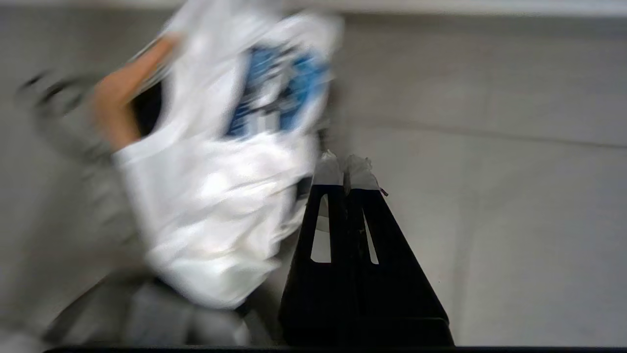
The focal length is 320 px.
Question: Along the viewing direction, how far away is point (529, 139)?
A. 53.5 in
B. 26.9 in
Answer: B

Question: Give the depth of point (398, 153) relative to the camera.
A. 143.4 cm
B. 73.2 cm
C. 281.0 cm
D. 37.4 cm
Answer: B

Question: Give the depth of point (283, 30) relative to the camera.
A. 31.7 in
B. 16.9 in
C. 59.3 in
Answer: B

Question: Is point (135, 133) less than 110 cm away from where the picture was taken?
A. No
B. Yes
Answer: B

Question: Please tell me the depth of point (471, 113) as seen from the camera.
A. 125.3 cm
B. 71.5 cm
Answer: B

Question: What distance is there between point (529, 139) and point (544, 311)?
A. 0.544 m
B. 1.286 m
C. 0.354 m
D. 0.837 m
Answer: C

